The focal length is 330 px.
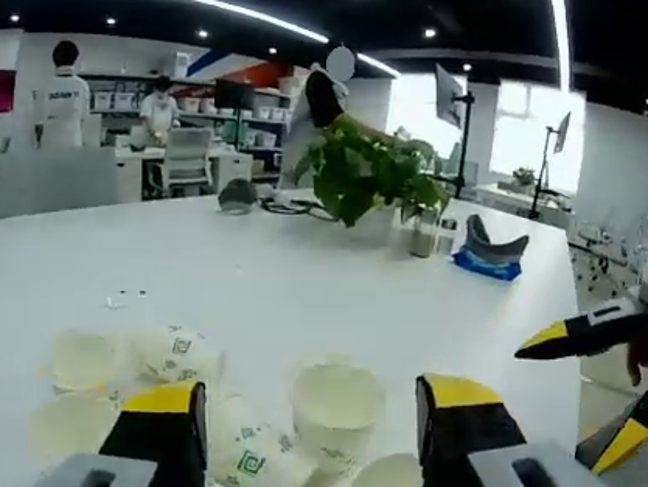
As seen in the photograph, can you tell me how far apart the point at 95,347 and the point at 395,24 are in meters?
5.116

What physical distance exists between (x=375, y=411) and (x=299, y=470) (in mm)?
67

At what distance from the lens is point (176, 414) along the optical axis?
0.259 feet

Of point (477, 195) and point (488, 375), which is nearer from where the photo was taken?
point (488, 375)

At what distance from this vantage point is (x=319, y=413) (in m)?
0.201

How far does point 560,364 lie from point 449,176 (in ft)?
6.249

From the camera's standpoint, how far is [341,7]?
3569mm

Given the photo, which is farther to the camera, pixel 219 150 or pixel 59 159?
pixel 219 150

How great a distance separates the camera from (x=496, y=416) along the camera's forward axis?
68mm

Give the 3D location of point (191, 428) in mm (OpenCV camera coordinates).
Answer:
(-35, 51, 74)

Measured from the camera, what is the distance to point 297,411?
0.675ft

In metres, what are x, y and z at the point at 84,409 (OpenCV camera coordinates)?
(-0.151, 0.110, 0.149)

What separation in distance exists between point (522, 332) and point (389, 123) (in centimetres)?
596.0

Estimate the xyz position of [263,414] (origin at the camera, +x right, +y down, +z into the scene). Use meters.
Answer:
(-0.057, 0.166, 0.284)

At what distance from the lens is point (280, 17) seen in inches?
143.50

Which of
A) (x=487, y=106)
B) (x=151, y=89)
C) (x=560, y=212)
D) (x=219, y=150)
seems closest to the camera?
(x=560, y=212)

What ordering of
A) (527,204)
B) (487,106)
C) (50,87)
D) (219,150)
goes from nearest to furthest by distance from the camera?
1. (50,87)
2. (527,204)
3. (219,150)
4. (487,106)

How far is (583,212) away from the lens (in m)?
3.941

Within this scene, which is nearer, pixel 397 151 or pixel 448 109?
pixel 397 151

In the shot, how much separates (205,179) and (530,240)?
8.851ft

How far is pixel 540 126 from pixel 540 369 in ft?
18.297

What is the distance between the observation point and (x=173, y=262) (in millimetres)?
575

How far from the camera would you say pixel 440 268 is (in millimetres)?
731
